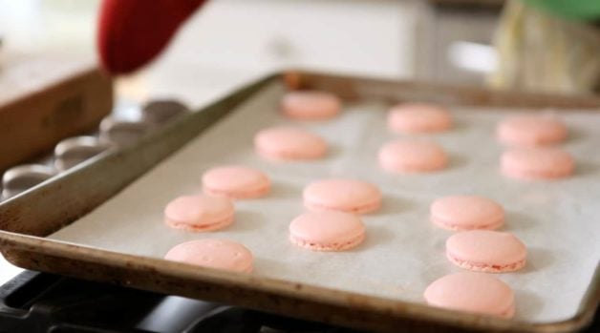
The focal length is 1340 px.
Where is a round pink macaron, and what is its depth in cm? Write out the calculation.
Location: (472, 294)
Endpoints: (425, 289), (514, 300)
Apparent size = sqrt((514 - 425)^2 + (300 - 289)^2) = 90 px
Real size: about 4.4 cm
Depth = focal length * real size / apparent size = 1340 * 4.4 / 90 = 65.5 cm
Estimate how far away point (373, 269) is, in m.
0.714
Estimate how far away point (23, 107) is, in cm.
83.6
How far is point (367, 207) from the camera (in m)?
0.806
